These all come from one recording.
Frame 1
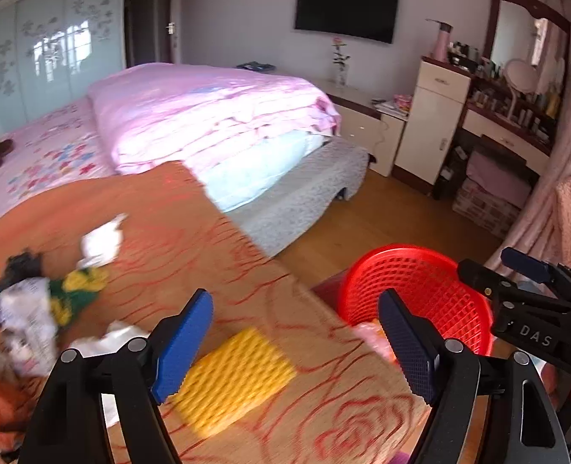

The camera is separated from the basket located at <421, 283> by 348 mm.
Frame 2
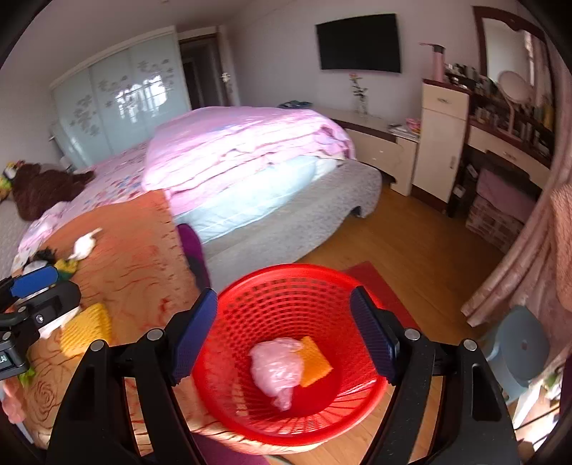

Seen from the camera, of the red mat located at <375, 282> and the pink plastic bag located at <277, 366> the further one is the red mat.
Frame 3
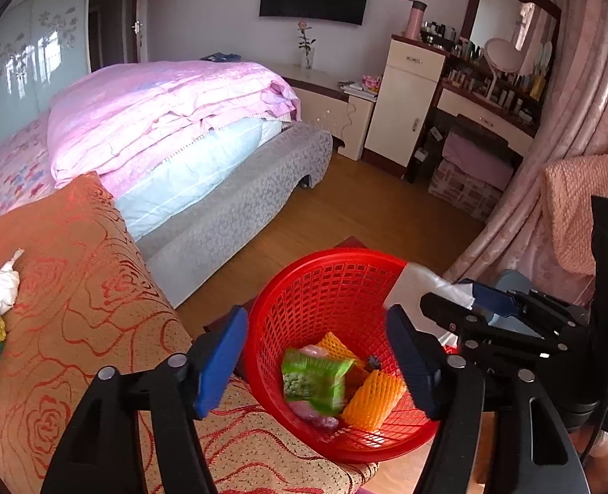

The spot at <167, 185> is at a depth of 624 mm.
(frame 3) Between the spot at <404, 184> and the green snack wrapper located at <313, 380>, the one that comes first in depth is the green snack wrapper located at <313, 380>.
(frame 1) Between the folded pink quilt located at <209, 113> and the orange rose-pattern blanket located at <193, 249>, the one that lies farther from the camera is the folded pink quilt.
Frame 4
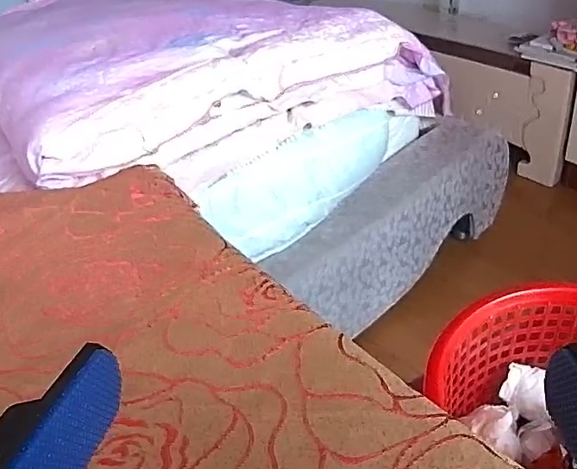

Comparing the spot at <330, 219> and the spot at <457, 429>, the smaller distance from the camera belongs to the spot at <457, 429>.
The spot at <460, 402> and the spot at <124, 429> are 257 mm apart.
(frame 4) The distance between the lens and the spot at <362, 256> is 975 mm.
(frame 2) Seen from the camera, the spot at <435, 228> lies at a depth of 1048 mm.
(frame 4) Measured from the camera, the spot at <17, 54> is 1001 mm away.
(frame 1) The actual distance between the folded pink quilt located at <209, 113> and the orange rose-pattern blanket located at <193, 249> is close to 554 mm.
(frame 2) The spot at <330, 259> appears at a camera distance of 992 mm.
